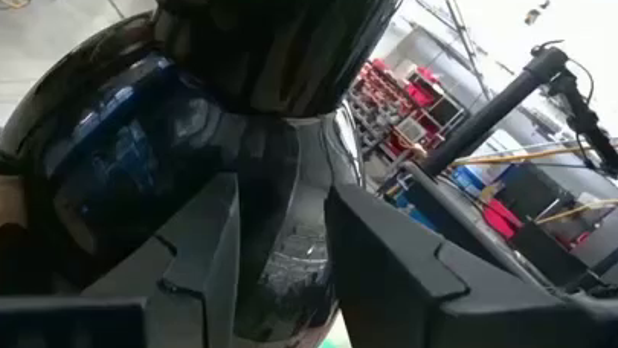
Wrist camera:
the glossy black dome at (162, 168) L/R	Left.
